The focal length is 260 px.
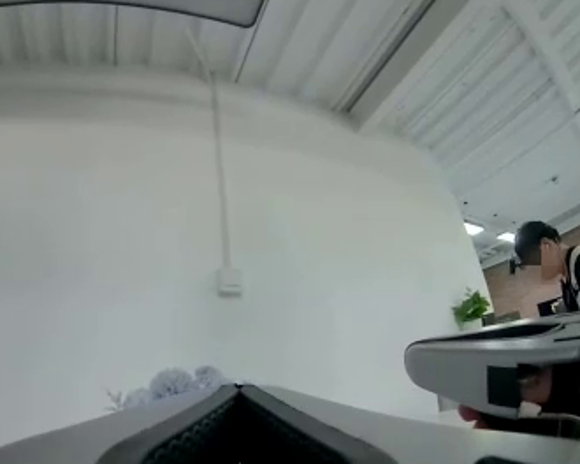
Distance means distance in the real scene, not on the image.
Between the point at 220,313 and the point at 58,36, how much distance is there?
5.587ft

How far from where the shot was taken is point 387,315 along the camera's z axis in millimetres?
1236

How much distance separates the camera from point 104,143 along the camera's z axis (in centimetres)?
95.3

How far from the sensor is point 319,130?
5.535ft

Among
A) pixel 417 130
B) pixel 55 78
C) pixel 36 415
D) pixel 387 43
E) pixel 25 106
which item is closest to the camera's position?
pixel 36 415

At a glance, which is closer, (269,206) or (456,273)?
(269,206)

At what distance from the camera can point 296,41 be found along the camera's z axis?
4.553 feet

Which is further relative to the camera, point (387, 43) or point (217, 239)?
point (387, 43)

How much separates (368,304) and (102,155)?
4.441 ft

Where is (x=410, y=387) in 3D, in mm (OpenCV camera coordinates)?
(593, 716, 1113)

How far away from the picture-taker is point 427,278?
1.529m

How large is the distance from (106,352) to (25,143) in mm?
966

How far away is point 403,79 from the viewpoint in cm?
151.1

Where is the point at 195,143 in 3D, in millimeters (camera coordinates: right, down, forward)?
(-435, -431, 1179)

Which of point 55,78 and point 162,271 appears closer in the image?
point 162,271

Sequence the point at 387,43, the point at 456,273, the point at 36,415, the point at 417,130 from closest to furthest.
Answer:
the point at 36,415 < the point at 387,43 < the point at 456,273 < the point at 417,130

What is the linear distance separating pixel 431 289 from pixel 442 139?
163.2 centimetres

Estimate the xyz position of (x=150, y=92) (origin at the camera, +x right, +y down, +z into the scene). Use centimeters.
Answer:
(-71.8, -77.1, 121.3)

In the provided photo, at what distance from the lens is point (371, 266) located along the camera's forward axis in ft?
4.375

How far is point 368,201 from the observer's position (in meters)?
1.575

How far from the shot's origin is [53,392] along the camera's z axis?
49.9 centimetres

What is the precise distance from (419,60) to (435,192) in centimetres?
106.5

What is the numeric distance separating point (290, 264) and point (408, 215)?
3.369ft
